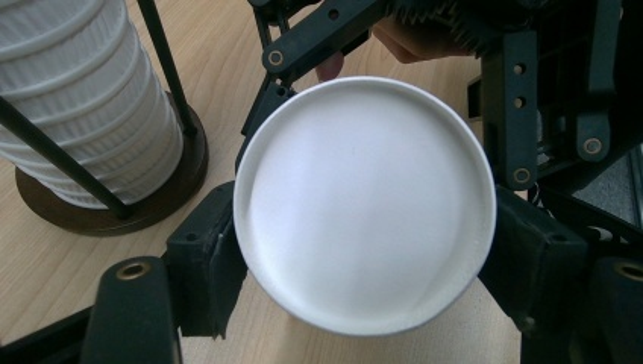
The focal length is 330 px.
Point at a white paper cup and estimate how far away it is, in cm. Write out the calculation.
Pixel: (364, 194)
Opposite edges: (273, 114), (455, 297)
Apparent span = √((455 − 273)² + (297 − 114)²) = 258 px
Real span ≈ 5.6 cm
Distance = focal length × real span ÷ apparent span = 330 × 5.6 ÷ 258 = 7.2 cm
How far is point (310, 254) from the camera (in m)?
0.07
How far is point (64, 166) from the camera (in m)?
0.13
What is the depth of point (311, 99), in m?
0.07
